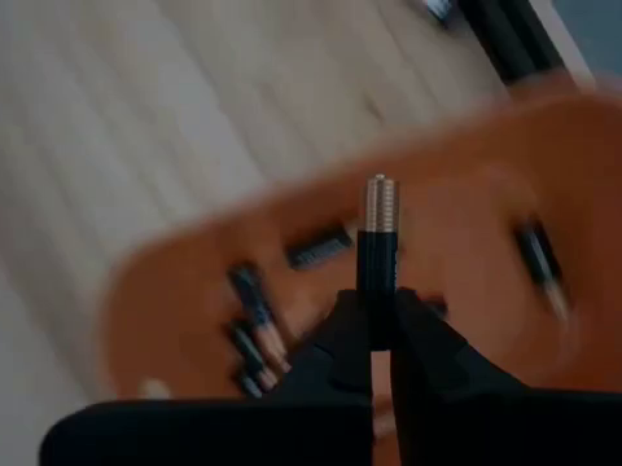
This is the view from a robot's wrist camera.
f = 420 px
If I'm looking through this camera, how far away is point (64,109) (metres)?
Close to 0.225 metres.
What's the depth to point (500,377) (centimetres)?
6.2 centimetres or so.
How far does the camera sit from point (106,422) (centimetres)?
3.7 centimetres, roughly.
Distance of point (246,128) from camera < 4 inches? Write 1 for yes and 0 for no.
0
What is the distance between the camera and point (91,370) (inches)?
9.0 inches from the camera.
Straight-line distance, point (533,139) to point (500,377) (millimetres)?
My estimate is 162 millimetres.
